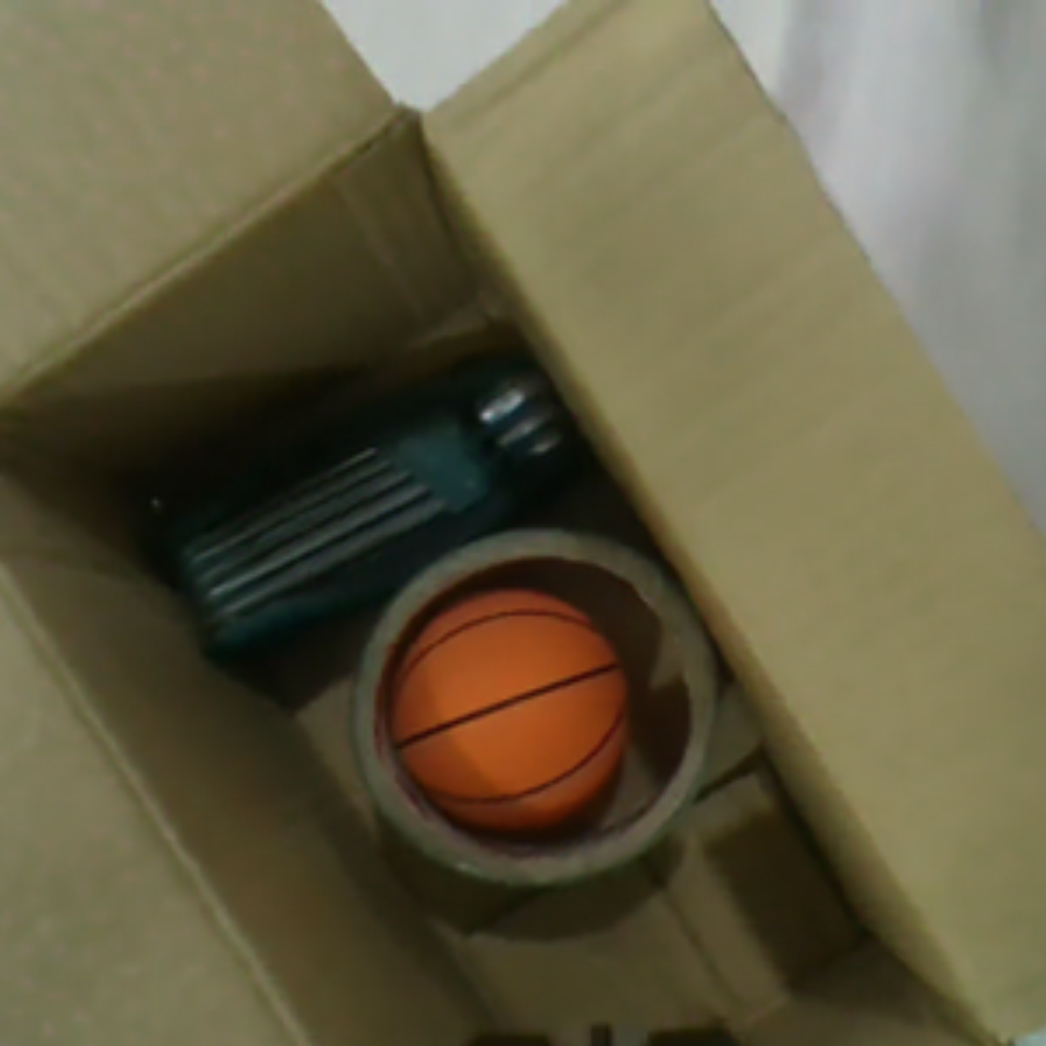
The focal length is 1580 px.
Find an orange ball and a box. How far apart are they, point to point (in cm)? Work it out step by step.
Orange ball: at (505, 711), depth ≈ 36.9 cm
Box: at (124, 215), depth ≈ 29.1 cm
Gap across the image ≈ 11.5 cm
Depth gap = 36.9 - 29.1 = 7.8 cm
Total distance = √(gap across the image² + depth gap²) = √(11.5² + 7.8²) = 13.9 cm
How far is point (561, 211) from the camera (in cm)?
28.9
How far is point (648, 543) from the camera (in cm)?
42.2
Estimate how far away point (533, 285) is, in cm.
29.2
